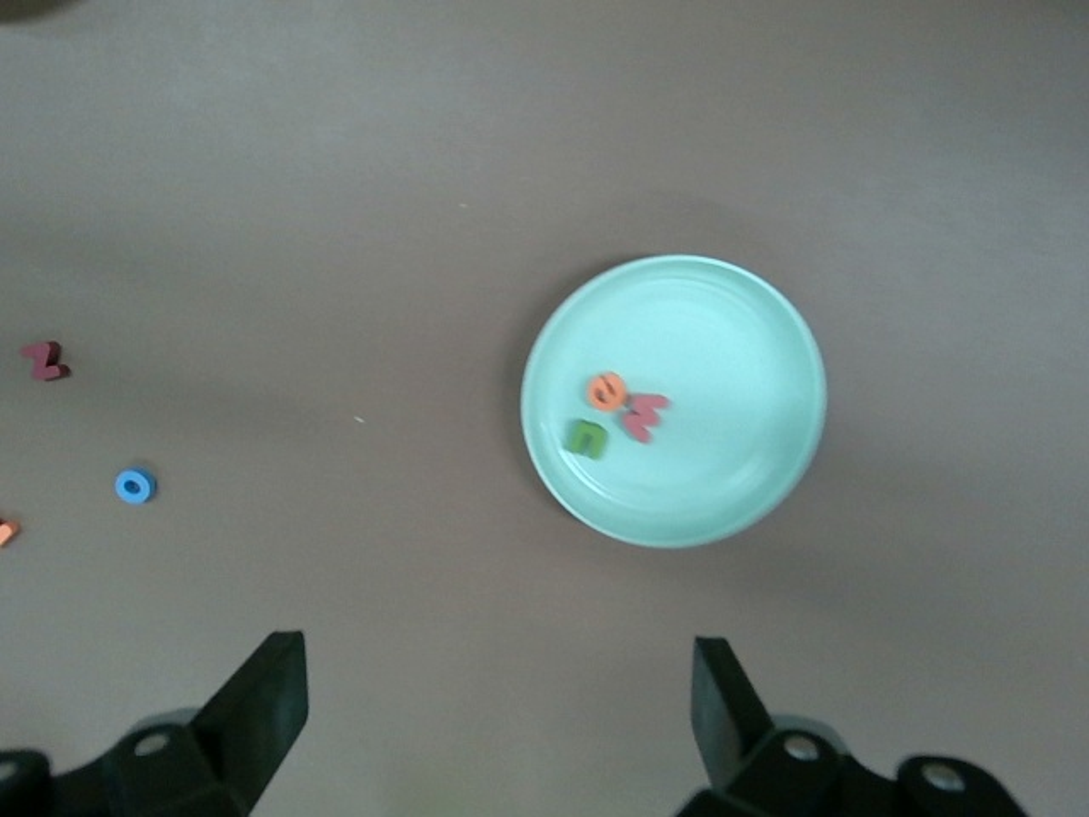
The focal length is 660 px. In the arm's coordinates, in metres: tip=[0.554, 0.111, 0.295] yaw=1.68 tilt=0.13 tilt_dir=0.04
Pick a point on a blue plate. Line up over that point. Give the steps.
Blue plate: at (693, 332)
Where the gripper would land: (531, 399)
Offset right in the image ≈ 0.108 m
Offset up in the image ≈ 0.040 m
Image right, in the arm's axes = (cos(yaw), sin(yaw)) = (cos(1.68), sin(1.68)) = (-0.109, 0.994)
Image up, in the arm's axes = (-sin(yaw), cos(yaw)) = (-0.994, -0.109)
Move = offset right · image right + offset up · image up = 0.108 · (-0.109, 0.994) + 0.040 · (-0.994, -0.109) = (-0.052, 0.103) m
Goal = tip + move = (0.554, 0.111) + (-0.052, 0.103) = (0.502, 0.214) m
Length of the move = √((-0.052)² + 0.103²) = 0.115 m
Already lined up (within 0.02 m)? 0.115 ≥ 0.02, so no
